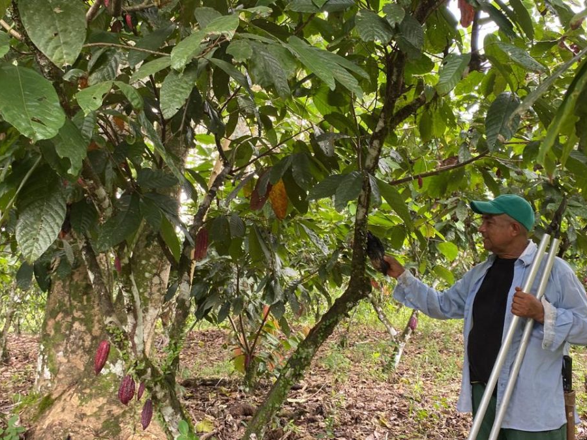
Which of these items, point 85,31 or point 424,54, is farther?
point 424,54

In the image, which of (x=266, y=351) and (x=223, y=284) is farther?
(x=266, y=351)

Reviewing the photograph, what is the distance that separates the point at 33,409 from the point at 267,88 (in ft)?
6.26

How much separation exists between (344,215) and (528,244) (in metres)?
0.90

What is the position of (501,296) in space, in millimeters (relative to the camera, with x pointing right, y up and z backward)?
(718, -266, -1759)

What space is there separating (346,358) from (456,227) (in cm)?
198

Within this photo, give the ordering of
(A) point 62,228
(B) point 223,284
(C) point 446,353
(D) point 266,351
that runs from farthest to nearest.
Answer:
(C) point 446,353, (D) point 266,351, (B) point 223,284, (A) point 62,228

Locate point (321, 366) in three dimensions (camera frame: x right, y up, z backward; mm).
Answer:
(239, -1232, -4277)

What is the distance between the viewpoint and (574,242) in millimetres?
2328

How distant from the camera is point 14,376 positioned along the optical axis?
11.7 ft

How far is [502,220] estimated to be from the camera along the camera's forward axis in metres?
1.76

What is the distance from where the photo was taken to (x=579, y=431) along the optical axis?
296 cm

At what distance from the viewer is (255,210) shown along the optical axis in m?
1.77

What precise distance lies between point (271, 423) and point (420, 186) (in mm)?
1336

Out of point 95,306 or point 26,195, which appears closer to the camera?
point 26,195

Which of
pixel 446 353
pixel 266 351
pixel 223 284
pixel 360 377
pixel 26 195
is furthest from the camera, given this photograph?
pixel 446 353

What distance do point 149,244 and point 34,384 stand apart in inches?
42.1

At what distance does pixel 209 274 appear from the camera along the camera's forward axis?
2468 millimetres

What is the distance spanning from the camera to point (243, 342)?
3.07m

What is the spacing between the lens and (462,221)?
9.11 feet

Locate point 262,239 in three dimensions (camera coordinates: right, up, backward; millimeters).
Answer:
(-120, -76, -1967)

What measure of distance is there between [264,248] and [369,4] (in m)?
0.99

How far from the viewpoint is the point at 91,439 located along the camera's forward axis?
2038 millimetres
